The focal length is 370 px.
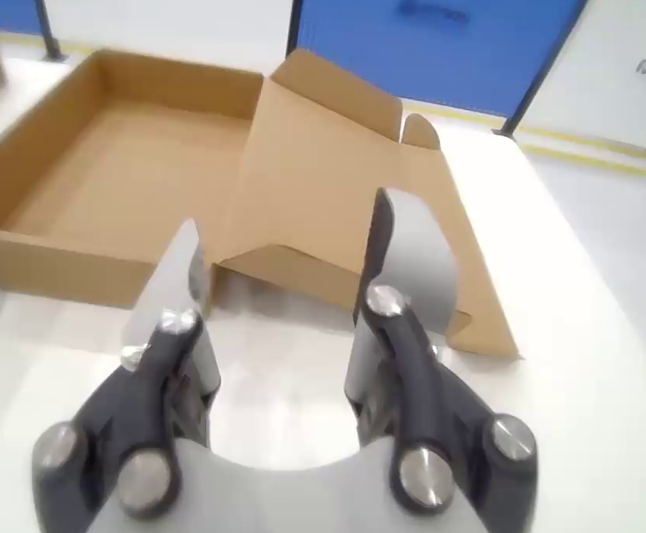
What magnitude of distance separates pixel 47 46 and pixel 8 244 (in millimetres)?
2743

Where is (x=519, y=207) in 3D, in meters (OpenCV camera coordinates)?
(0.253, -0.076, 0.489)

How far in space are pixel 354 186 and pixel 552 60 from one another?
251.8cm

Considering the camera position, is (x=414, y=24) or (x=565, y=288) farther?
(x=414, y=24)

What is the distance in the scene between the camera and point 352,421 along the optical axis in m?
0.28

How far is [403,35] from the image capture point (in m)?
2.04

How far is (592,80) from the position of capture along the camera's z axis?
7.485 feet

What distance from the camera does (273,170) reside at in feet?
1.12

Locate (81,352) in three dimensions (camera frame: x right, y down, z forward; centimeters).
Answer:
(-17.4, 6.3, 26.2)

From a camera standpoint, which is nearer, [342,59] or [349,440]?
[349,440]

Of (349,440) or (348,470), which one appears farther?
(349,440)

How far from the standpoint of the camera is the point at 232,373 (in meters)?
0.28

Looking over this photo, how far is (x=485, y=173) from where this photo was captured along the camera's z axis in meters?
0.53

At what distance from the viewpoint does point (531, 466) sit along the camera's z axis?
2.76 inches

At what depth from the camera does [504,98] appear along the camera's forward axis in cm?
236.5

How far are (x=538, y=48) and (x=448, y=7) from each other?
628 mm

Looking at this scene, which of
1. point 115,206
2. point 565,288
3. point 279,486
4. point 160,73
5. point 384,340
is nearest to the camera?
point 279,486

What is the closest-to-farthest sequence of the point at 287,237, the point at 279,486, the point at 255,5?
the point at 279,486 < the point at 287,237 < the point at 255,5

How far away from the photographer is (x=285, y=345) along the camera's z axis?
0.30m

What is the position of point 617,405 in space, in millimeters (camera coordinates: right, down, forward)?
(248, 117, 329)

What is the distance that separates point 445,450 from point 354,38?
240.0 cm

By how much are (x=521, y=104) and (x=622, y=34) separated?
64.1 cm

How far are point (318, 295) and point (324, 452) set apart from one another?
103 millimetres
